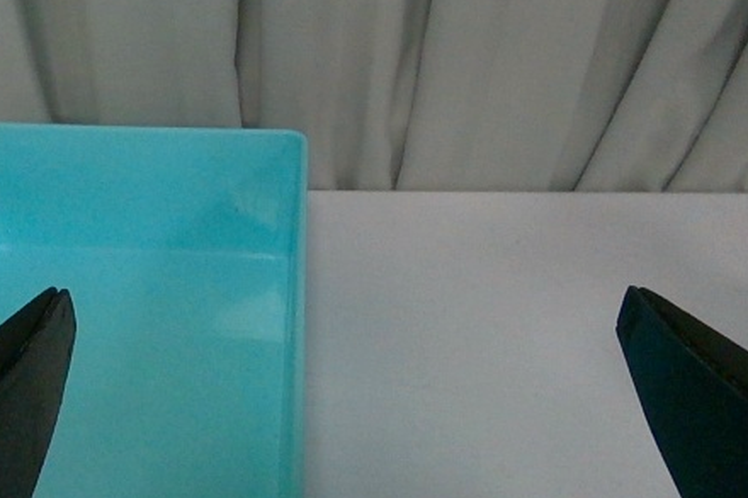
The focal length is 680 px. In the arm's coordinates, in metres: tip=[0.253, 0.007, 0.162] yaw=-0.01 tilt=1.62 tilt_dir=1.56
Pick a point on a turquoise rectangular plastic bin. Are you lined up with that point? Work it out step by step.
Turquoise rectangular plastic bin: pixel (123, 243)
Where the gripper would land if lowered vertically: below the picture
Gap right in the picture ≈ -0.113 m
Gap up in the picture ≈ 0.327 m
Picture right, in the arm's axes = (cos(yaw), sin(yaw)) = (cos(-0.01), sin(-0.01)) = (1.000, -0.010)
Picture up, in the arm's axes = (-sin(yaw), cos(yaw)) = (0.010, 1.000)
Move = gap right × picture right + gap up × picture up = -0.113 × (1.000, -0.010) + 0.327 × (0.010, 1.000) = (-0.110, 0.328) m
Target = tip + move = (0.253, 0.007) + (-0.110, 0.328) = (0.143, 0.335) m
Distance to move = √((-0.110)² + 0.328²) = 0.346 m
Lined up (within 0.02 m)? 0.346 ≥ 0.02, so no
